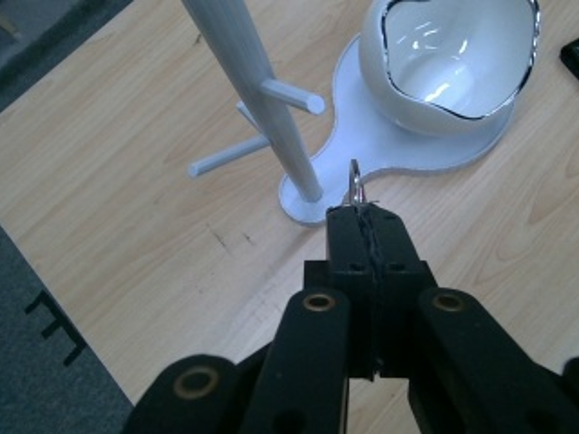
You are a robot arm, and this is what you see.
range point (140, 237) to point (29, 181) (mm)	140
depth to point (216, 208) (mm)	376
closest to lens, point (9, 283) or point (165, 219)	point (165, 219)
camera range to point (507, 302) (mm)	308
